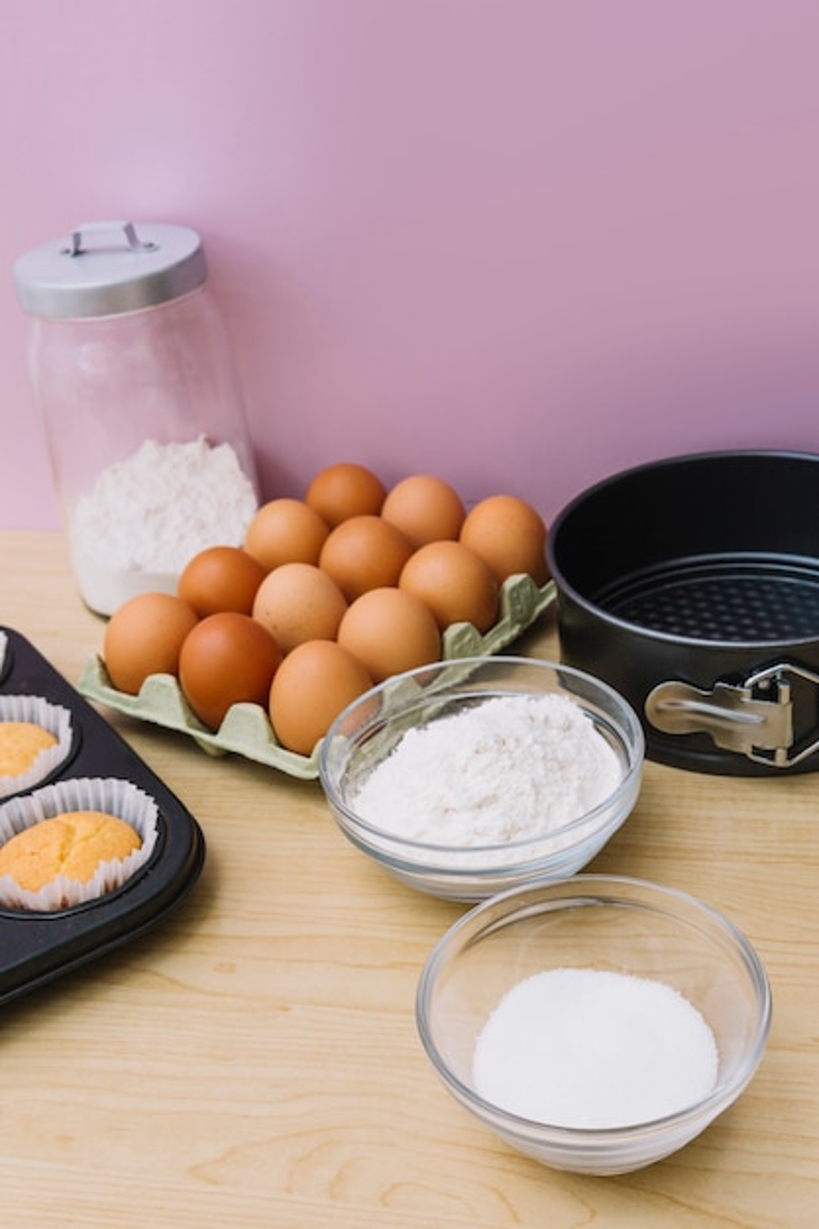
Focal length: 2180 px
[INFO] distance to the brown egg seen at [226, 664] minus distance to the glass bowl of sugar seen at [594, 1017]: 17.4 centimeters.
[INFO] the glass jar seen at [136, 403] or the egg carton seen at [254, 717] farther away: The glass jar.
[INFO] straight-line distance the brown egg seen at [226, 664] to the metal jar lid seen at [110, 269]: 22.6 centimeters.
